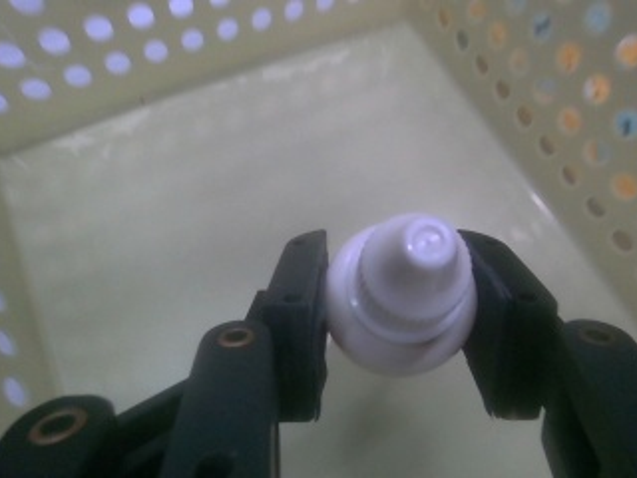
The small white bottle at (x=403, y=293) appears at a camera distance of 74 mm.
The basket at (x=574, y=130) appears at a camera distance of 147 mm.
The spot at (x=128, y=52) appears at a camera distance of 168 mm.
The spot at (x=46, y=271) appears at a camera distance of 158 mm.
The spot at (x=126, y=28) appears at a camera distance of 161 mm.
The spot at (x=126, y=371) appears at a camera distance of 146 mm.
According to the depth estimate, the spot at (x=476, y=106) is 187 mm from the camera.
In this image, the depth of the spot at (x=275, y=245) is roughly 165 mm.
